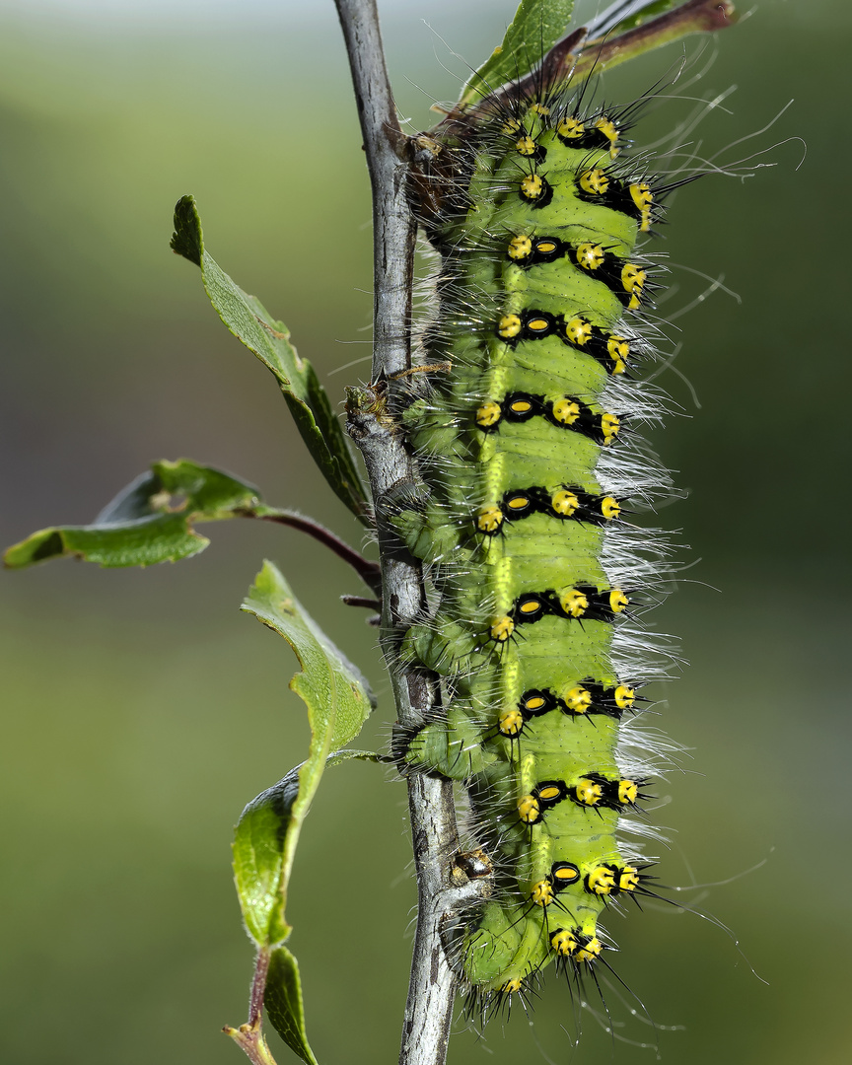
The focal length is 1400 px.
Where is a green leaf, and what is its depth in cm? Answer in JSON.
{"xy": [301, 783], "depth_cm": 7.3}
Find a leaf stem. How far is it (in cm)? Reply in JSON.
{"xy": [330, 543], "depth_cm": 9.3}
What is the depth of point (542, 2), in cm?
8.6
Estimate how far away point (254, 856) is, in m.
0.073
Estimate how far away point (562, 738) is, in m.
0.095
